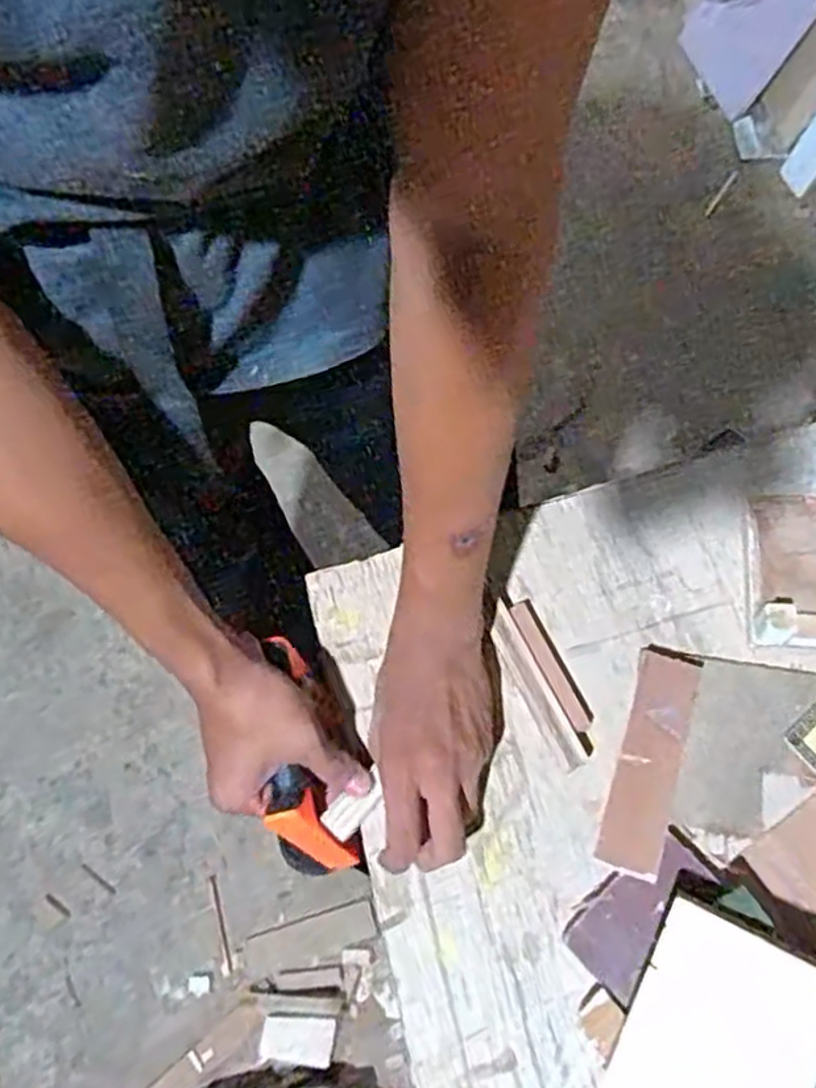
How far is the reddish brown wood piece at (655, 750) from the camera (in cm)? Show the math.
Endpoints: (676, 651), (623, 871)
True span: about 14.1 cm
Span in the image = sqrt((676 - 623)^2 + (871 - 651)^2) = 226 px
Focal length: about 810 px
Distance = focal length * true span / span in the image = 810 * 14.1 / 226 = 50.5 cm
